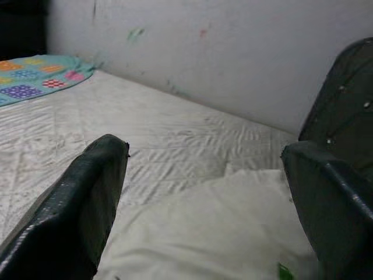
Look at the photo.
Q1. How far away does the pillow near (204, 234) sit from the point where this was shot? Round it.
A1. 0.40 m.

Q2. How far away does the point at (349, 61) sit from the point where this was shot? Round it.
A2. 0.94 m.

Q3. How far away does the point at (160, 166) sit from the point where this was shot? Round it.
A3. 0.80 m.

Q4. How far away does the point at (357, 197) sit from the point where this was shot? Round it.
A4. 0.06 m.

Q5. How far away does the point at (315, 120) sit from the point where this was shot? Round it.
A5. 1.07 m.

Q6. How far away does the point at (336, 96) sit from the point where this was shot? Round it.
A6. 0.93 m.

